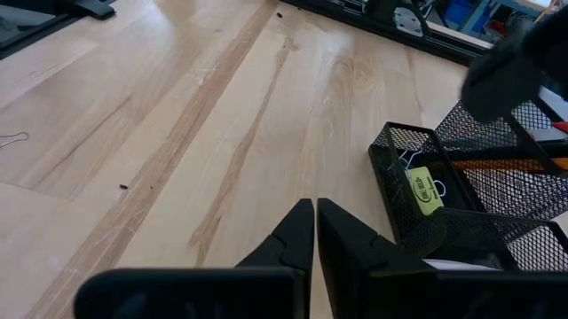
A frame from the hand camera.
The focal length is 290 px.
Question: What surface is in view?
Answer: It is a light wooden tabletop with visible grain.

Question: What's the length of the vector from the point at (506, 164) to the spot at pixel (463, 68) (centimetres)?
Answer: 34.6 cm.

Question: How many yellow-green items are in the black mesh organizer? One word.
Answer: One

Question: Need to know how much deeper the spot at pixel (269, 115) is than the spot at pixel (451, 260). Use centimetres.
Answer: 8.5 cm.

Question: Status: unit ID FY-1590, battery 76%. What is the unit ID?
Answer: The unit ID is FY-1590.

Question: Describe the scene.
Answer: A mostly bare wooden tabletop is seen from above, with dark gripper parts at the bottom edge. On the right is a black mesh organizer holding a few items, including something yellow-green. A small bent piece of wire lies near the left edge.

